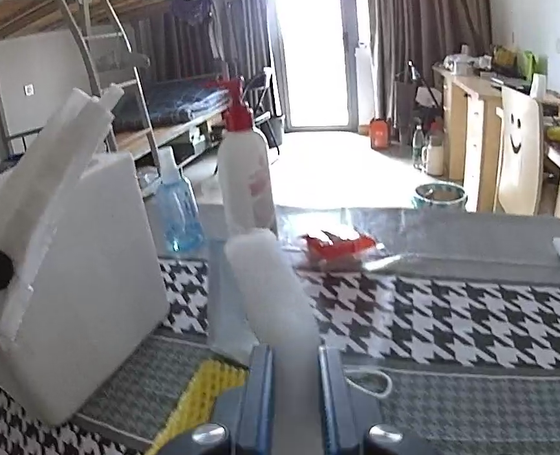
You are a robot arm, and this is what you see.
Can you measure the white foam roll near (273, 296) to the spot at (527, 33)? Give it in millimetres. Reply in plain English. The distance from the white foam roll near (273, 296) to the spot at (527, 33) is 2879 mm.
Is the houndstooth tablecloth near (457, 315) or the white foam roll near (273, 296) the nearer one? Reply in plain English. From the camera's viewpoint, the closer of the houndstooth tablecloth near (457, 315) and the white foam roll near (273, 296) is the white foam roll.
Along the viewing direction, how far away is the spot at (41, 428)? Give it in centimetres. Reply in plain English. Looking through the camera, the spot at (41, 428) is about 24.7 cm away.
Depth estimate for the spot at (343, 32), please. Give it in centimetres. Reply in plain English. In this image, the depth of the spot at (343, 32) is roughly 353.9 cm.
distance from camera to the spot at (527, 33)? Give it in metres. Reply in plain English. Seen from the camera, the spot at (527, 33) lies at a depth of 2.059 m.
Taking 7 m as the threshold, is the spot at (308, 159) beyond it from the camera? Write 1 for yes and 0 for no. 0
